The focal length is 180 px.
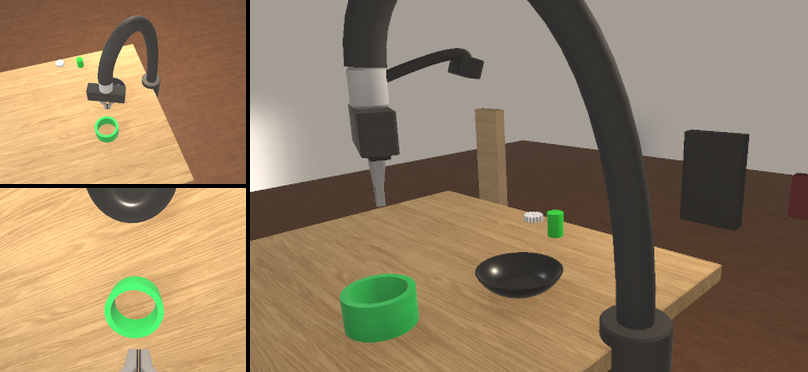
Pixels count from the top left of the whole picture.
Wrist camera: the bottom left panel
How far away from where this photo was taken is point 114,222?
11.96 inches

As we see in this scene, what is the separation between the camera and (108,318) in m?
0.298

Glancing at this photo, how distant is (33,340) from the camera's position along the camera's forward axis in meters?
0.384

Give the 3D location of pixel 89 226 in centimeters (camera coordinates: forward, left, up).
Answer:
(31.0, 5.5, 8.8)

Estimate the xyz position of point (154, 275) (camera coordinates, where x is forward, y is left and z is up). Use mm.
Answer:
(319, -57, 9)

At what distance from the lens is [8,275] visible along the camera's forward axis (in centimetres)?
35.0

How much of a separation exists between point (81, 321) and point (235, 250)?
306 mm

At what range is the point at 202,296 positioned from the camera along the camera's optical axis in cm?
32.0

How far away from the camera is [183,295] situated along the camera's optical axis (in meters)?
0.324

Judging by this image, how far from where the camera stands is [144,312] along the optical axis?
34.1 cm

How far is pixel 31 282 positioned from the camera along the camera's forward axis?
1.145 ft

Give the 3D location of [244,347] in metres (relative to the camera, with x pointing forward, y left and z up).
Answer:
(0.338, -0.242, -0.135)

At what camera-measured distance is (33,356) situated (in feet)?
1.293
